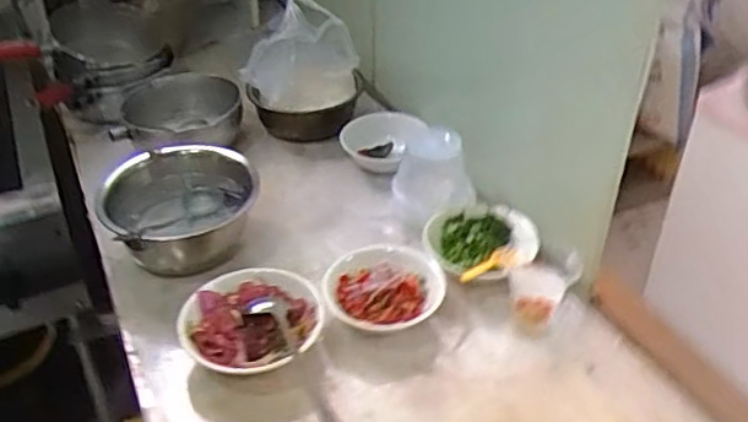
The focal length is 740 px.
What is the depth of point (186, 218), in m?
1.008
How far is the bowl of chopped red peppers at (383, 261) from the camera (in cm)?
91.4
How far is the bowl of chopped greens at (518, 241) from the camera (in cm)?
95.5
